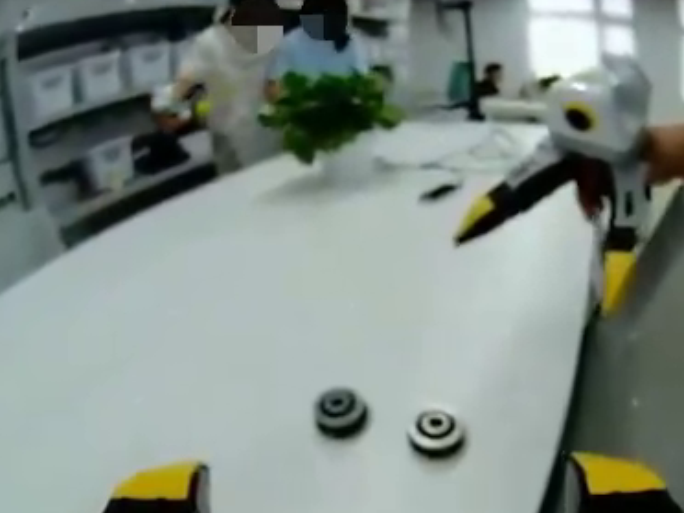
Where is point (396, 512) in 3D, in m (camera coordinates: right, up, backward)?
(0.033, -0.170, -0.218)

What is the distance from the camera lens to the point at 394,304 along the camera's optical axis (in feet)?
1.49

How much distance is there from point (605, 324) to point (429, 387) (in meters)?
0.20

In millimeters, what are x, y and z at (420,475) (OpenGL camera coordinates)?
(53, -155, -242)

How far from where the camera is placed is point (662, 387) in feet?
0.70

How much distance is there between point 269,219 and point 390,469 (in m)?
0.64

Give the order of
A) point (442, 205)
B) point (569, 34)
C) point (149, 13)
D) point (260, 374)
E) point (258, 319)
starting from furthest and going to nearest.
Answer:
point (569, 34) → point (149, 13) → point (442, 205) → point (258, 319) → point (260, 374)

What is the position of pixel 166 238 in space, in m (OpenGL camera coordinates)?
(-0.403, 0.047, -0.833)

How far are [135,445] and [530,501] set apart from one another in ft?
1.10

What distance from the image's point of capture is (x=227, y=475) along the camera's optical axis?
26.2cm

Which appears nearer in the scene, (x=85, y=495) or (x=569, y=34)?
(x=85, y=495)

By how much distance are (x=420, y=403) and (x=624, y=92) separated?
0.975 feet

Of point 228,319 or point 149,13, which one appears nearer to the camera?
point 228,319

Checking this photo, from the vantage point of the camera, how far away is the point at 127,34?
2.04 meters

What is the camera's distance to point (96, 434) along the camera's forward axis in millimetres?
308

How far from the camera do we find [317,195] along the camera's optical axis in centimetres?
94.0

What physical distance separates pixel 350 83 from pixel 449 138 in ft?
2.30

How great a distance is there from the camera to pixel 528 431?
25.6 centimetres

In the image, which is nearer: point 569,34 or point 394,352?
point 394,352

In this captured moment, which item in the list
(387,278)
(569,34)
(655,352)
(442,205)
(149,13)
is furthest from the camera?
(569,34)

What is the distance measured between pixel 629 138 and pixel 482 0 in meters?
5.15

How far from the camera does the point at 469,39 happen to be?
1.88 meters

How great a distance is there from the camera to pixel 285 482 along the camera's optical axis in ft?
0.83
